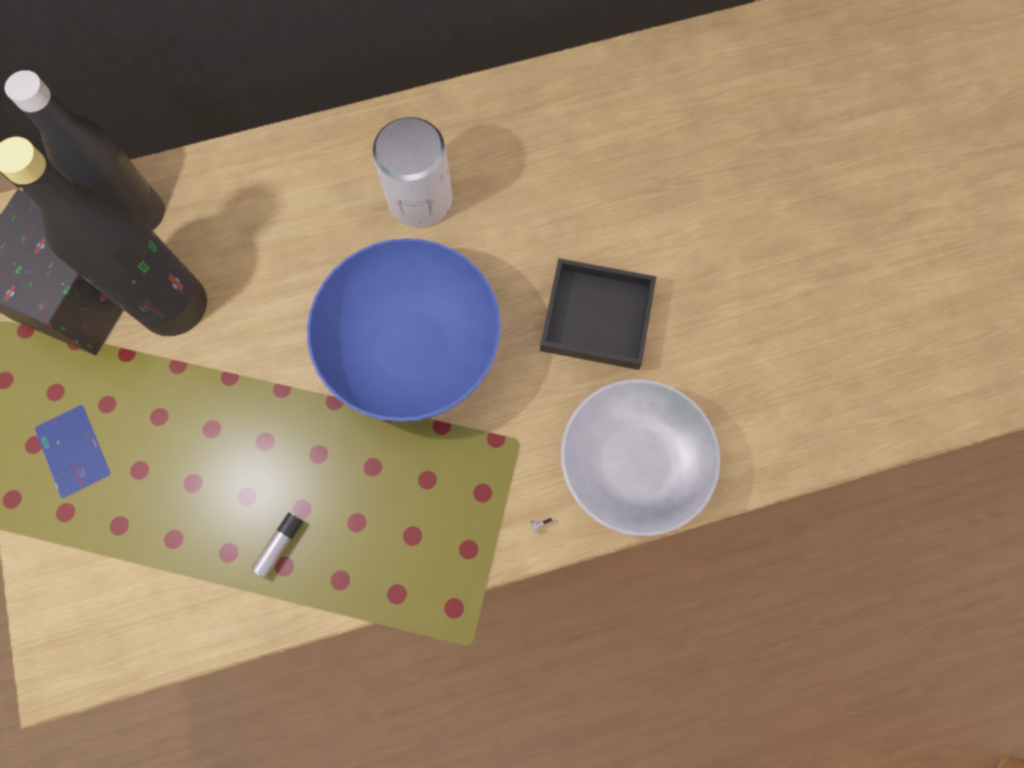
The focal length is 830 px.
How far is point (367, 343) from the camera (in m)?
0.892
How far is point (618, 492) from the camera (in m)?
0.847
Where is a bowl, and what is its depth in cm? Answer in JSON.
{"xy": [403, 329], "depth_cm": 89.8}
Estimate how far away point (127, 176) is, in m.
0.856
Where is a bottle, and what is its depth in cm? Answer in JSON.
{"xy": [83, 148], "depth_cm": 79.1}
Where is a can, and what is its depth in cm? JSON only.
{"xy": [413, 171], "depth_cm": 83.3}
